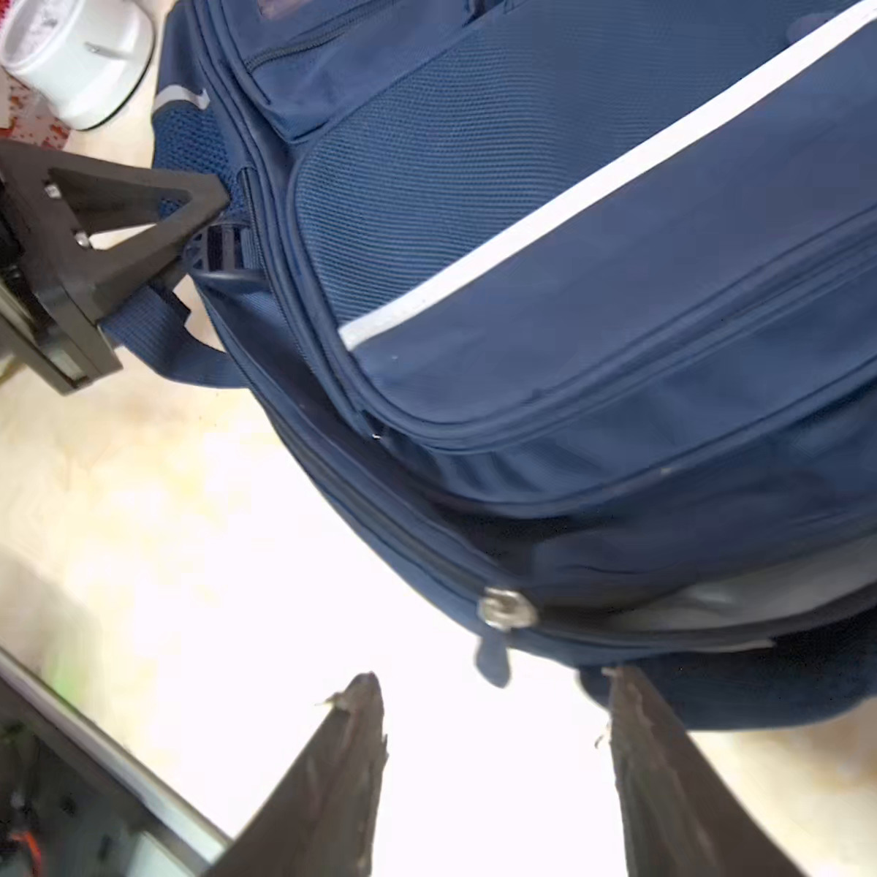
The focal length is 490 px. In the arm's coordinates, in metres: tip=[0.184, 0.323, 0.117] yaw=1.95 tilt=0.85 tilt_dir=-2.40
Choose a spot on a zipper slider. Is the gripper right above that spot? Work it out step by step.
Zipper slider: pixel (507, 610)
Where the gripper would land: (591, 665)
Offset right in the image ~ -0.006 m
Offset up in the image ~ 0.018 m
Image right, in the arm's axes = (cos(yaw), sin(yaw)) = (cos(1.95), sin(1.95)) = (-0.370, 0.929)
Image up, in the arm's axes = (-sin(yaw), cos(yaw)) = (-0.929, -0.370)
Move = offset right * image right + offset up * image up = -0.006 * (-0.370, 0.929) + 0.018 * (-0.929, -0.370) = (-0.015, -0.012) m
Target = tip + move = (0.184, 0.323) + (-0.015, -0.012) = (0.169, 0.311) m
Length of the move = sqrt((-0.015)**2 + (-0.012)**2) = 0.019 m
Lined up (within 0.02 m)? 0.019 < 0.02, so yes
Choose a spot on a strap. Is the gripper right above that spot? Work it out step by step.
Strap: pixel (146, 327)
Where the gripper would land: (591, 665)
Offset right in the image ~ -0.165 m
Offset up in the image ~ 0.125 m
Image right, in the arm's axes = (cos(yaw), sin(yaw)) = (cos(1.95), sin(1.95)) = (-0.370, 0.929)
Image up, in the arm's axes = (-sin(yaw), cos(yaw)) = (-0.929, -0.370)
Move = offset right * image right + offset up * image up = -0.165 * (-0.370, 0.929) + 0.125 * (-0.929, -0.370) = (-0.055, -0.200) m
Target = tip + move = (0.184, 0.323) + (-0.055, -0.200) = (0.129, 0.123) m
Length of the move = sqrt((-0.055)**2 + (-0.200)**2) = 0.207 m
Lined up (within 0.02 m)? 0.207 >= 0.02, so no
